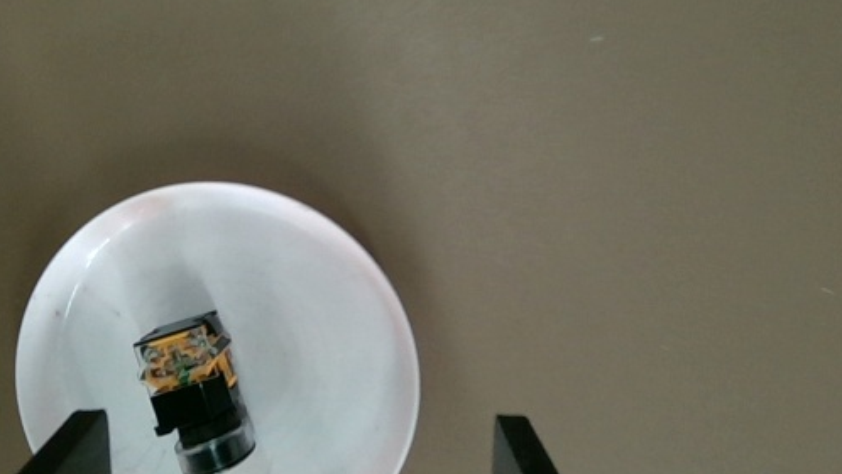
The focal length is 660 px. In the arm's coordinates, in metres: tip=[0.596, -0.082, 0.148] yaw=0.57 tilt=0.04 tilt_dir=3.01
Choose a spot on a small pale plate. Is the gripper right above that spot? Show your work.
Small pale plate: at (310, 312)
Going straight down, the gripper lands at: (334, 294)
Gap right in the image ≈ -0.012 m
Gap up in the image ≈ -0.009 m
Image right, in the arm's axes = (cos(yaw), sin(yaw)) = (cos(0.57), sin(0.57)) = (0.842, 0.540)
Image up, in the arm's axes = (-sin(yaw), cos(yaw)) = (-0.540, 0.842)
Move = gap right × image right + gap up × image up = -0.012 × (0.842, 0.540) + (-0.009) × (-0.540, 0.842) = (-0.005, -0.014) m
Goal = tip + move = (0.596, -0.082) + (-0.005, -0.014) = (0.591, -0.096) m
Distance to move = √((-0.005)² + (-0.014)²) = 0.015 m
Lined up (within 0.02 m)? 0.015 < 0.02, so yes
